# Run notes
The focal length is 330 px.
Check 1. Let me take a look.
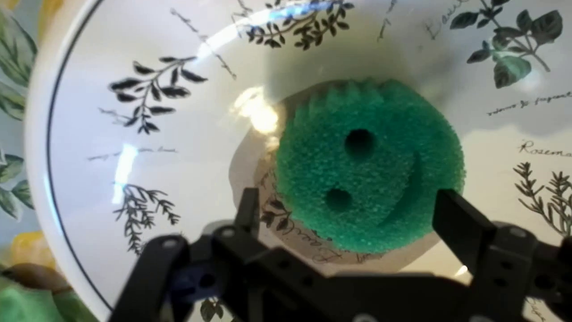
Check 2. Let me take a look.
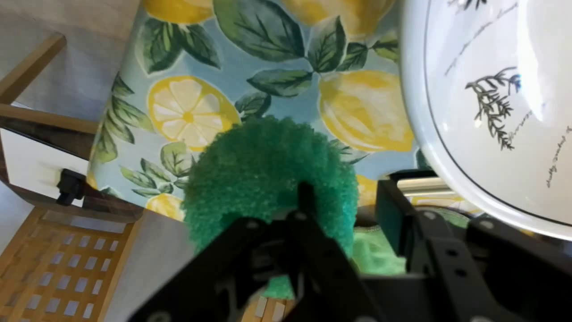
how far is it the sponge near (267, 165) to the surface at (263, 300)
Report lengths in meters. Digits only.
0.658

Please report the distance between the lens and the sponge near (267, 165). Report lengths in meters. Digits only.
0.162

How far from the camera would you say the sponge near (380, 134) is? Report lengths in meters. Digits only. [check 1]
0.159

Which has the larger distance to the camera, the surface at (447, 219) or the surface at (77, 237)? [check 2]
surface at (77, 237)

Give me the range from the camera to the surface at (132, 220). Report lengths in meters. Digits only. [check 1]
0.223

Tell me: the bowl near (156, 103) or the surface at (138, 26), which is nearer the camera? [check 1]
surface at (138, 26)

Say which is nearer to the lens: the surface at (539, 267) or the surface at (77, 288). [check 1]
surface at (539, 267)

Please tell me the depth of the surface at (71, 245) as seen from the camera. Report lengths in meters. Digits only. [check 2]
1.073

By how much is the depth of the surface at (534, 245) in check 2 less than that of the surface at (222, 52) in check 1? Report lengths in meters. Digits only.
0.076

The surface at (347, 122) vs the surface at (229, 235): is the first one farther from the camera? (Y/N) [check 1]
Y.

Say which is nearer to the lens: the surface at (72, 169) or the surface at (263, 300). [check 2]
surface at (263, 300)

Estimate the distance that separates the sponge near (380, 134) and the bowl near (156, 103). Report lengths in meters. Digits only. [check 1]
0.130

